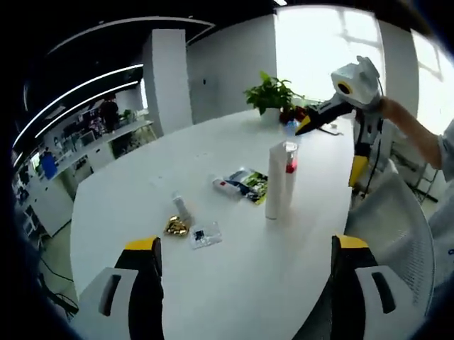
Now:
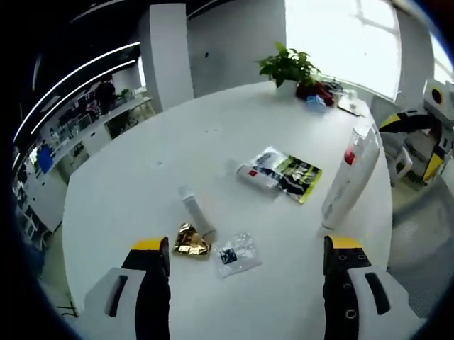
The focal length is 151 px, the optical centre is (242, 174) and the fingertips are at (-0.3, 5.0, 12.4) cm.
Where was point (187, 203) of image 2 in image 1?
[176, 202]
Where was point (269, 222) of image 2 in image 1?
[231, 215]
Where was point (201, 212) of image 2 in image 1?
[185, 207]
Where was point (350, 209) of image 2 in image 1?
[288, 205]
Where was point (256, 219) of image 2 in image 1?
[223, 214]
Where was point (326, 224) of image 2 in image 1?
[268, 215]
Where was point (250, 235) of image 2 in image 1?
[215, 223]
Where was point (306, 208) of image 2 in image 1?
[260, 207]
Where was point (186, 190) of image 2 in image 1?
[176, 193]
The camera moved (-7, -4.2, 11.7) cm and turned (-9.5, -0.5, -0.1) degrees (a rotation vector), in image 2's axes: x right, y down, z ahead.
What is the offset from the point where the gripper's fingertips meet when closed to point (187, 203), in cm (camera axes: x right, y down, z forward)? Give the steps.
Same point in image 1: (176, 202)
Lens distortion: small
Without the rotation = (176, 202) rotated by (9.5, 0.5, 0.1) degrees = (179, 176)
Shift in y = 176 - 203 = -27 px
Pixels from centre = 176 - 174 = 2 px
Depth = (focal length * move down - pixels from centre * move ahead) / shift = (151 * (-4.2) - 2 * 11.7) / (-27) = (-634.2 - 23.4) / (-27) = -657.6 / (-27) = 24.4 cm
Right of the camera ≈ -9.4 cm
Down from the camera ≈ 4.9 cm
Offset = (right, down, depth) - fingertips = (-9.4, 4.9, 24.4) - (-0.3, 5.0, 12.4) = (-9.1, -0.1, 12.0) cm
Between the fingers? no
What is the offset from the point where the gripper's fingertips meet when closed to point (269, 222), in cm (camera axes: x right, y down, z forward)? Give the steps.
Same point in image 1: (231, 215)
Lens distortion: too large to triangulate
Depth by eye ≈ 24.5 cm
Right of the camera ≈ 4.7 cm
Down from the camera ≈ 8.0 cm
Offset = (right, down, depth) - fingertips = (4.7, 8.0, 24.5) - (-0.3, 5.0, 12.4) = (5.0, 3.0, 12.1) cm
Between the fingers? no
